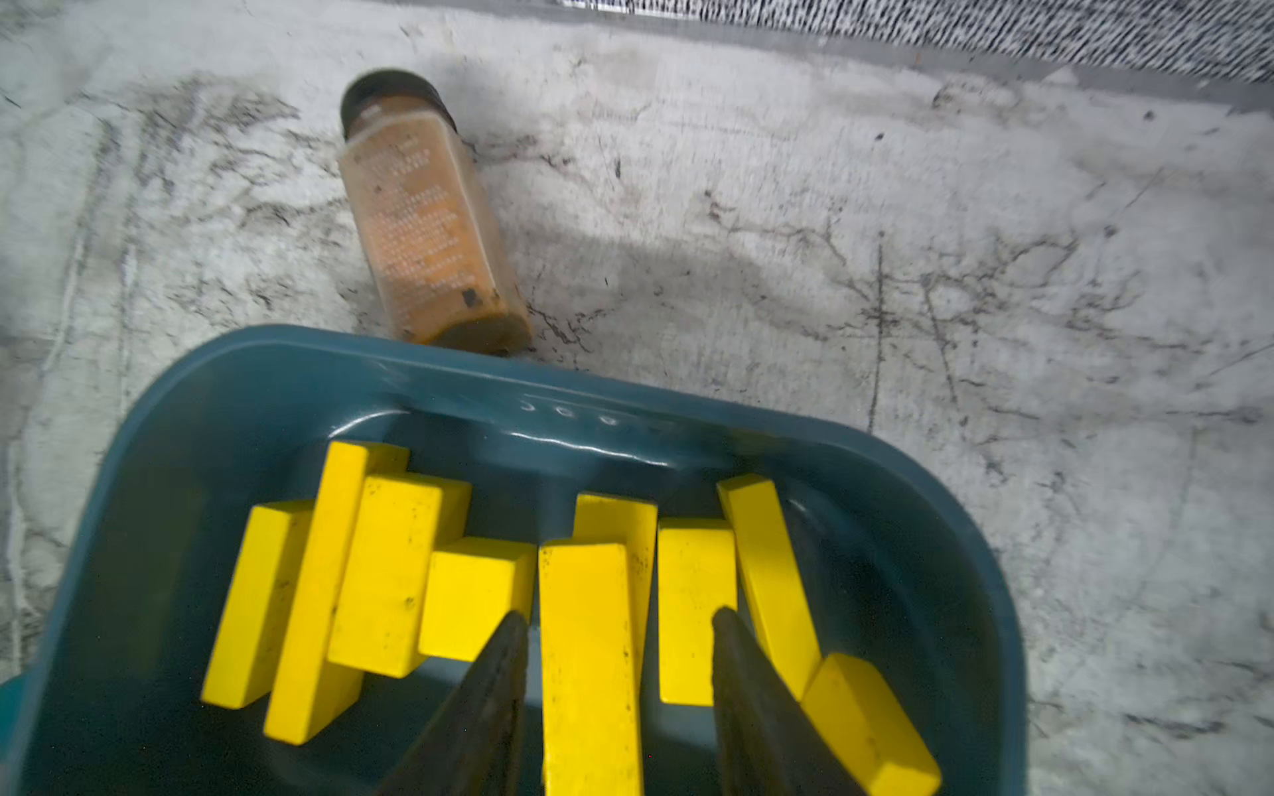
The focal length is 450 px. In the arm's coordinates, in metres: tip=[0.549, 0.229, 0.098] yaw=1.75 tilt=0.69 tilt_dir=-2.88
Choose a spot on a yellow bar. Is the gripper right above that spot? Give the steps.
Yellow bar: pixel (586, 655)
Where the gripper would land: (632, 597)
Offset right in the image ≈ -0.014 m
Offset up in the image ≈ -0.015 m
Image right, in the arm's axes = (cos(yaw), sin(yaw)) = (cos(1.75), sin(1.75)) = (-0.178, 0.984)
Image up, in the arm's axes = (-sin(yaw), cos(yaw)) = (-0.984, -0.178)
Move = offset right * image right + offset up * image up = -0.014 * (-0.178, 0.984) + (-0.015) * (-0.984, -0.178) = (0.017, -0.011) m
New position = tip + move = (0.549, 0.229) + (0.017, -0.011) = (0.566, 0.218) m
Distance to move = sqrt(0.017^2 + (-0.011)^2) = 0.02025 m
Lined up (within 0.02 m)? 0.02025 >= 0.02, so no
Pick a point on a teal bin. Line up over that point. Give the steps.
Teal bin: pixel (227, 372)
Where the gripper would land: (632, 597)
Offset right in the image ≈ -0.121 m
Offset up in the image ≈ 0.062 m
Image right, in the arm's axes = (cos(yaw), sin(yaw)) = (cos(1.75), sin(1.75)) = (-0.178, 0.984)
Image up, in the arm's axes = (-sin(yaw), cos(yaw)) = (-0.984, -0.178)
Move = offset right * image right + offset up * image up = -0.121 * (-0.178, 0.984) + 0.062 * (-0.984, -0.178) = (-0.039, -0.130) m
New position = tip + move = (0.549, 0.229) + (-0.039, -0.130) = (0.510, 0.099) m
Distance to move = sqrt((-0.039)^2 + (-0.130)^2) = 0.136 m
Already lined up (within 0.02 m)? 0.136 >= 0.02, so no
